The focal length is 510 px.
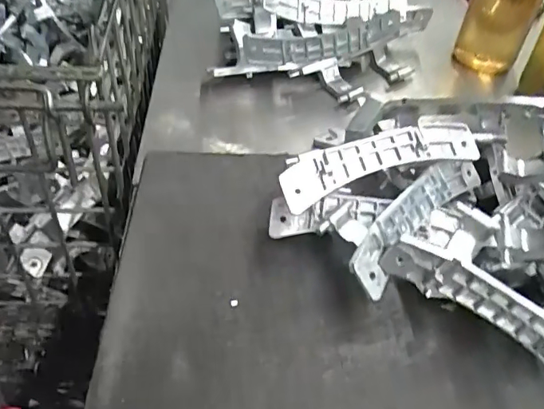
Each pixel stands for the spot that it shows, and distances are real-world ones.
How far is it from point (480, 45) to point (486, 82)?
4.2cm

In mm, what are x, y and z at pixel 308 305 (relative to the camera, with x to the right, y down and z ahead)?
(25, 69, 353)

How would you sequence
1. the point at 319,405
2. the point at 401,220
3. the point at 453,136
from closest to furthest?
the point at 319,405, the point at 401,220, the point at 453,136

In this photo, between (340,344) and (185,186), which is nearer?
(340,344)

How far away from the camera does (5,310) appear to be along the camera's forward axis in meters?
0.590

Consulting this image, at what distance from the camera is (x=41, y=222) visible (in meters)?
0.513

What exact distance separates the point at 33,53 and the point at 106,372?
22.29 inches

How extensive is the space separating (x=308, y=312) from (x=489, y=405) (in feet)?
0.406

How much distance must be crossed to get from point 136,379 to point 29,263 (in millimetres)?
292

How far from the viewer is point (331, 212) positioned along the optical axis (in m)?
0.378

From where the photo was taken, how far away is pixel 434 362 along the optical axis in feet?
1.094

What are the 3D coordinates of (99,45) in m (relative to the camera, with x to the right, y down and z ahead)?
(-0.131, -0.121, 0.390)

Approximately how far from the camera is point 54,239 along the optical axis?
52.5cm

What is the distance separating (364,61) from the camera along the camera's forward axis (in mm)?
572

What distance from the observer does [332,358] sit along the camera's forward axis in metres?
0.329

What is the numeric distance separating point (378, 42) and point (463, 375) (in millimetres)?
340

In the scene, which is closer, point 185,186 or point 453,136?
point 453,136

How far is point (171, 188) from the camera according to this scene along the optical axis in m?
0.428

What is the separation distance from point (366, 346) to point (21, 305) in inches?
17.06

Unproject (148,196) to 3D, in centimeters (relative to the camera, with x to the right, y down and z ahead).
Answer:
(-9.9, -0.7, 41.5)

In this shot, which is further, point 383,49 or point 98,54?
point 383,49

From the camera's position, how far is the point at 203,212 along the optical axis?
417mm

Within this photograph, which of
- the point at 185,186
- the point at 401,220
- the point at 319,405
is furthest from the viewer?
the point at 185,186
